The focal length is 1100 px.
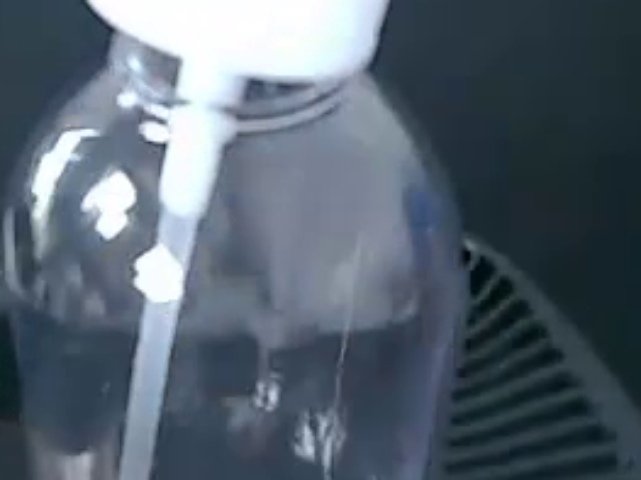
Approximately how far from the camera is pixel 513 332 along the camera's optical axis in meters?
0.11

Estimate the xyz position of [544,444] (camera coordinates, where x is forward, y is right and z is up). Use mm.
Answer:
(101, 19, -18)

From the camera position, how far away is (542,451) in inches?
3.95

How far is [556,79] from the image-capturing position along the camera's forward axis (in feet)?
0.83

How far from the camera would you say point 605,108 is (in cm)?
24.8

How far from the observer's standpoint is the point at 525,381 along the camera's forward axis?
10.8 cm

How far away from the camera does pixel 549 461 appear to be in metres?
0.10

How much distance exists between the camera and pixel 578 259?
0.23 m

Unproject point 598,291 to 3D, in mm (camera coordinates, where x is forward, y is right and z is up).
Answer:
(231, 56, -10)

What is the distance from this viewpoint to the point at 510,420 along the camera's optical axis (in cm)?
10.4

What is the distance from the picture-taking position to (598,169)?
242 millimetres

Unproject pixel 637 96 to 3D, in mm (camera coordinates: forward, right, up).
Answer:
(248, 69, 32)
